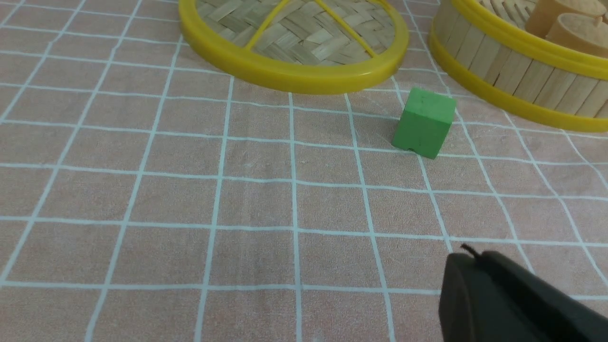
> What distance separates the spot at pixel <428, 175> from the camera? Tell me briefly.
The camera is 12.4 inches from the spot at pixel <428, 175>.
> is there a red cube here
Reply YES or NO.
NO
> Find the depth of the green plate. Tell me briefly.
This image doesn't seem to have a green plate in it.
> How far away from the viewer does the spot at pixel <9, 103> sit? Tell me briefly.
I'd say 11.6 inches.
